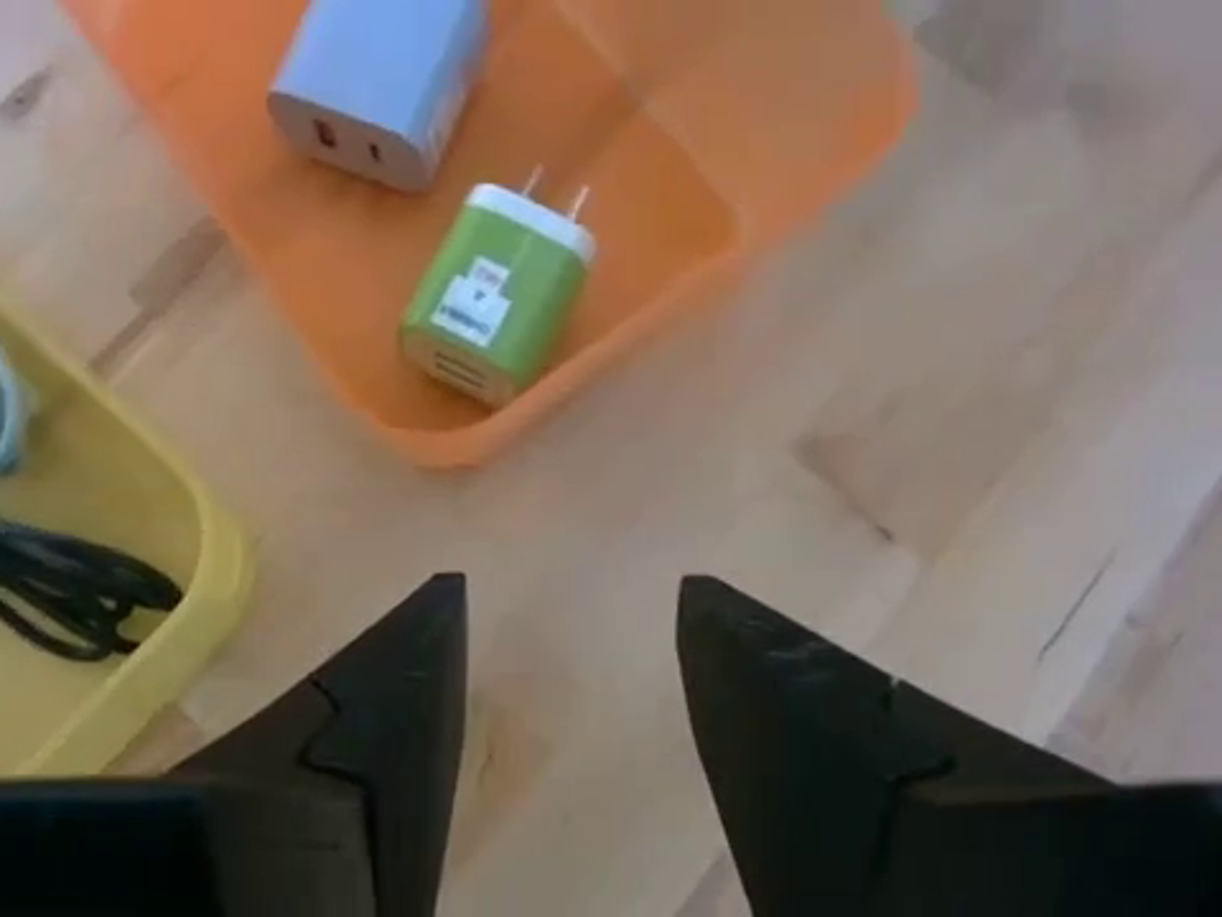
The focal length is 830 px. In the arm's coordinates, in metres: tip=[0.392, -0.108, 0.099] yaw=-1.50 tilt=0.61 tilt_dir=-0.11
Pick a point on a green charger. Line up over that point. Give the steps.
Green charger: pixel (495, 291)
Going straight down, the gripper lands at: (498, 639)
Gap right in the picture: about -0.005 m
Gap up in the picture: about 0.071 m
Picture right, in the arm's axes = (cos(yaw), sin(yaw)) = (cos(-1.50), sin(-1.50)) = (0.071, -0.997)
Picture up, in the arm's axes = (-sin(yaw), cos(yaw)) = (0.997, 0.071)
Move = gap right * picture right + gap up * picture up = -0.005 * (0.071, -0.997) + 0.071 * (0.997, 0.071) = (0.070, 0.010) m
Goal = tip + move = (0.392, -0.108) + (0.070, 0.010) = (0.462, -0.098) m
Length of the move = sqrt(0.070^2 + 0.010^2) = 0.071 m
Lined up already (within 0.02 m)? 0.071 >= 0.02, so no
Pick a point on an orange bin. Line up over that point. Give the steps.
Orange bin: pixel (701, 207)
Going straight down, the gripper lands at: (498, 639)
Gap right in the picture: about 0.054 m
Gap up in the picture: about 0.112 m
Picture right, in the arm's axes = (cos(yaw), sin(yaw)) = (cos(-1.50), sin(-1.50)) = (0.071, -0.997)
Picture up, in the arm's axes = (-sin(yaw), cos(yaw)) = (0.997, 0.071)
Move = gap right * picture right + gap up * picture up = 0.054 * (0.071, -0.997) + 0.112 * (0.997, 0.071) = (0.115, -0.046) m
Goal = tip + move = (0.392, -0.108) + (0.115, -0.046) = (0.507, -0.154) m
Length of the move = sqrt(0.115^2 + (-0.046)^2) = 0.124 m
Lined up already (within 0.02 m)? 0.124 >= 0.02, so no
